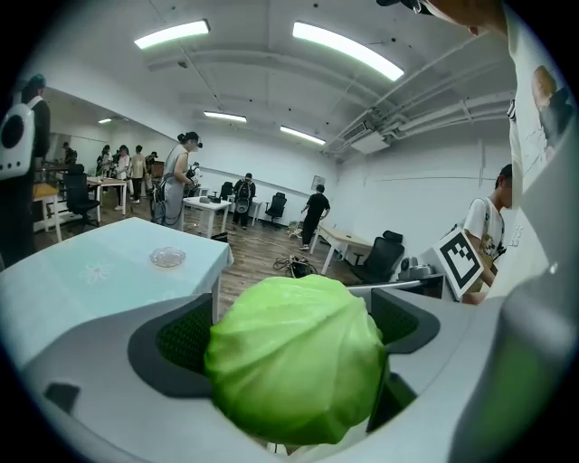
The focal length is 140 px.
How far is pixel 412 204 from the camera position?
5.869 ft

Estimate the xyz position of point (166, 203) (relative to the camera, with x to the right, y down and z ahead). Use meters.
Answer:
(-1.511, -0.307, 1.313)

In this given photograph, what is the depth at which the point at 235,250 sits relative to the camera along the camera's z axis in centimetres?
228.4

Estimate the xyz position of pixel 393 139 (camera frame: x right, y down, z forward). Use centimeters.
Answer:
(213.5, -187.7, 216.3)

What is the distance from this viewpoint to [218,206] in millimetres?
1881

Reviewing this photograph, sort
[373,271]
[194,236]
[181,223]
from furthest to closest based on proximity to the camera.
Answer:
[373,271]
[181,223]
[194,236]

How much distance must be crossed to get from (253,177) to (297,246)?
284.6cm

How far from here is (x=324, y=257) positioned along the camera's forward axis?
10.489 feet

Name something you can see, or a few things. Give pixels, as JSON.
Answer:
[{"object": "cabbage", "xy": [295, 357]}]

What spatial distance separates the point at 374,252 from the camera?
208.5 cm

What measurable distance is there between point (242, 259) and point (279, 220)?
306.2cm

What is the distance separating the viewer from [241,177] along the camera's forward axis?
4439 millimetres

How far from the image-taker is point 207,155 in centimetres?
400.7

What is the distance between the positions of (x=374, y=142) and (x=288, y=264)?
3.028m

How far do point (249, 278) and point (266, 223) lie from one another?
3233mm

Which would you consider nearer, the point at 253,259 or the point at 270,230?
the point at 253,259

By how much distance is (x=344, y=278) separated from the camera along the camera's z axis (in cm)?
234.9

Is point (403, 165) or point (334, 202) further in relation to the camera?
point (334, 202)
